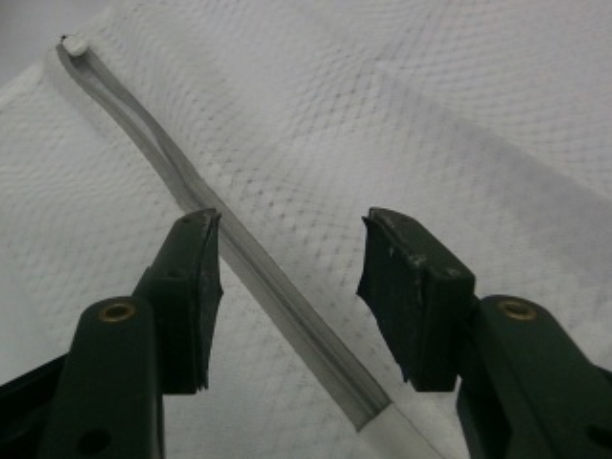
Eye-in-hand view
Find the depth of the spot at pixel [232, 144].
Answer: 7 inches
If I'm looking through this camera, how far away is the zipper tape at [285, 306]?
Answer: 6 inches
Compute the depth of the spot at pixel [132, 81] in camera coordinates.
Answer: 8 inches
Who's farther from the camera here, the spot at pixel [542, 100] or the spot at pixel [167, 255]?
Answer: the spot at pixel [542, 100]
